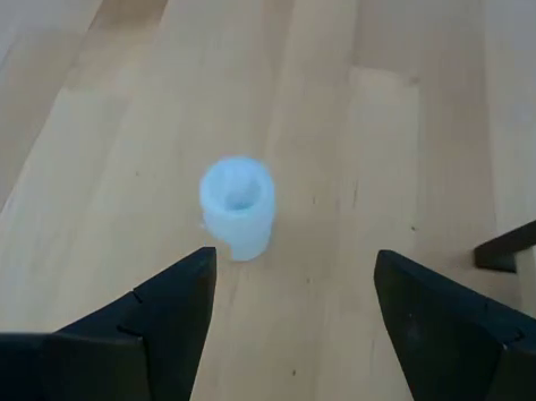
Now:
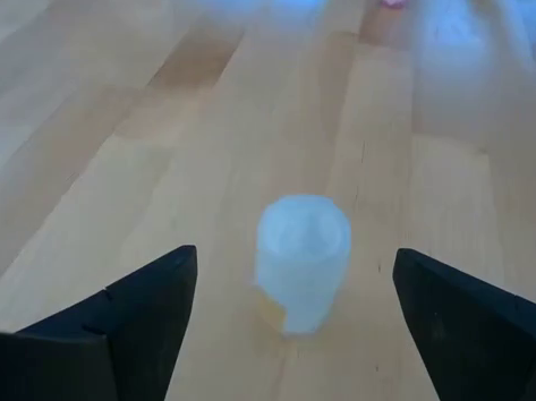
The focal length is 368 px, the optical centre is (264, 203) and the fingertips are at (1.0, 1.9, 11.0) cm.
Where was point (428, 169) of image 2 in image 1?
[363, 102]
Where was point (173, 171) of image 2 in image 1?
[127, 121]
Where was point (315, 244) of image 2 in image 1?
[248, 200]
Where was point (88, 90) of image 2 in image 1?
[30, 36]
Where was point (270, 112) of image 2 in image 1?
[216, 51]
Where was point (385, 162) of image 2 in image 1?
[324, 98]
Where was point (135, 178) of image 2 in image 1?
[93, 132]
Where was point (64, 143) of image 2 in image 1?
[17, 100]
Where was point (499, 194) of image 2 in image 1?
[422, 124]
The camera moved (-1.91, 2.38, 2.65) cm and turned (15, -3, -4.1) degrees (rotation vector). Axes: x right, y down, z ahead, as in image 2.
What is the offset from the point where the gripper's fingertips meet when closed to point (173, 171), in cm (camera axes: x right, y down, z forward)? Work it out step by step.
Same point in image 1: (127, 121)
Lens distortion: small
Without the rotation = (127, 121) rotated by (-15, 3, 4.1) degrees = (154, 211)
Parallax in y = 211 - 171 = 40 px
Pixels from centre = 211 - 203 = 8 px
Depth = (focal length * move down - pixels from centre * move ahead) / parallax = (368 * 2.38 - 8 * 2.65) / 40 = (875.84 - 21.2) / 40 = 854.64 / 40 = 21.4 cm
Right of the camera = (x - centre x) * depth / focal length = (173 - 264) * 21.4 / 368 = -5.3 cm
Down from the camera = (y - centre y) * depth / focal length = (171 - 203) * 21.4 / 368 = -1.9 cm
Offset = (right, down, depth) - fingertips = (-5.3, -1.9, 21.4) - (1.0, 1.9, 11.0) = (-6.3, -3.8, 10.4) cm
Would closing now pinch that exact spot? no
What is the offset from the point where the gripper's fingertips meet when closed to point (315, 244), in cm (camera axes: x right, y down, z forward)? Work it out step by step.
Same point in image 1: (248, 200)
Lens distortion: small
Without the rotation = (248, 200) rotated by (-15, 3, 4.1) degrees = (264, 298)
Parallax in y = 298 - 244 = 54 px
Pixels from centre = 298 - 203 = 95 px
Depth = (focal length * move down - pixels from centre * move ahead) / parallax = (368 * 2.38 - 95 * 2.65) / 54 = (875.84 - 251.75) / 54 = 624.09 / 54 = 11.6 cm
Right of the camera = (x - centre x) * depth / focal length = (315 - 264) * 11.6 / 368 = 1.6 cm
Down from the camera = (y - centre y) * depth / focal length = (244 - 203) * 11.6 / 368 = 1.3 cm
Offset = (right, down, depth) - fingertips = (1.6, 1.3, 11.6) - (1.0, 1.9, 11.0) = (0.6, -0.6, 0.6) cm
Would closing now pinch that exact spot? maybe
